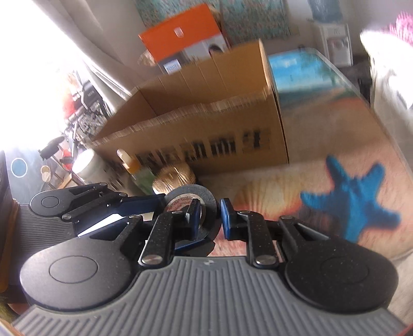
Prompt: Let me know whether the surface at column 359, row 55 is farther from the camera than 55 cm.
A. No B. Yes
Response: B.

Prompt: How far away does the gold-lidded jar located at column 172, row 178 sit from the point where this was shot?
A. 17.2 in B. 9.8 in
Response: B.

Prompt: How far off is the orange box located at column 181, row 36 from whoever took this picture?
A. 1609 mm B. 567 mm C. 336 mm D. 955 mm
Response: D.

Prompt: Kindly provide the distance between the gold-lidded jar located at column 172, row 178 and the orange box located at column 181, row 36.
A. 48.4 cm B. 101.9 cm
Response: B.

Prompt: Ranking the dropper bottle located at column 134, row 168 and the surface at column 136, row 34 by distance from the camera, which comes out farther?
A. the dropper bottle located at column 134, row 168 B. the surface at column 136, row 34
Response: B.

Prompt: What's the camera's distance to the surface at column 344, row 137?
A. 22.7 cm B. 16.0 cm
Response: A.

